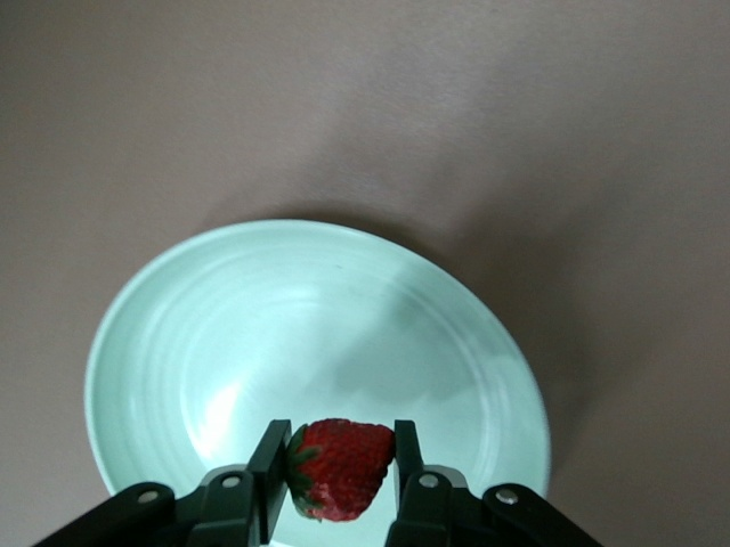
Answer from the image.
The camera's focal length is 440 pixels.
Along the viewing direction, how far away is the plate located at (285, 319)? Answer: Maybe 19.2 centimetres.
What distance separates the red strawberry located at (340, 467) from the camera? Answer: It's 13.2 centimetres away.
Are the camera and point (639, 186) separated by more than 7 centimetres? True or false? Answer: True
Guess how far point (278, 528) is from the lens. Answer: Maybe 21.6 centimetres.
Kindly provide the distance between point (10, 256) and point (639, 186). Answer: Around 27.9 centimetres, point to point.
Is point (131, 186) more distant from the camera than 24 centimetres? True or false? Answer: False
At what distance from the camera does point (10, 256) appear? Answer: Its depth is about 21.2 centimetres.
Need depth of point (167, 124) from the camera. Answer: That's 18.4 centimetres.
